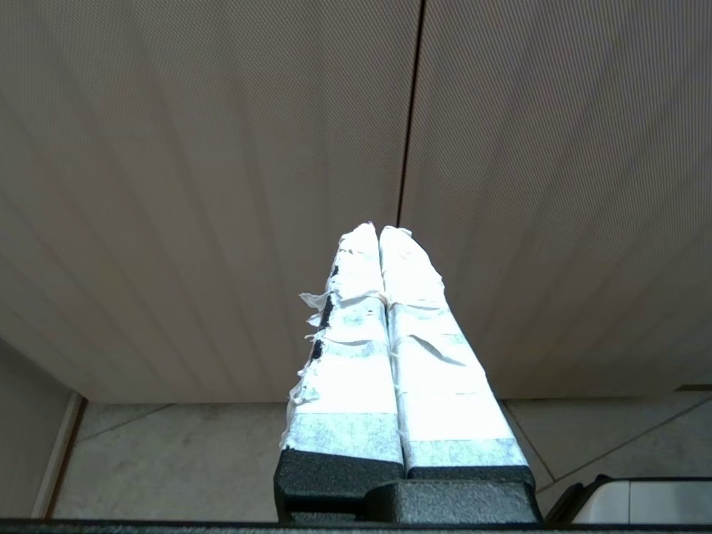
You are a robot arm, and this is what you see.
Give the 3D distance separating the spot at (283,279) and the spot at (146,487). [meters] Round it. 0.47 meters
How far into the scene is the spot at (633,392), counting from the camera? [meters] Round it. 0.71 meters
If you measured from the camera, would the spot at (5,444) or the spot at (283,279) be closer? The spot at (283,279)
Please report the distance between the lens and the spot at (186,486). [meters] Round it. 0.69 meters
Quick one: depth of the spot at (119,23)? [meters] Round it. 0.23 meters
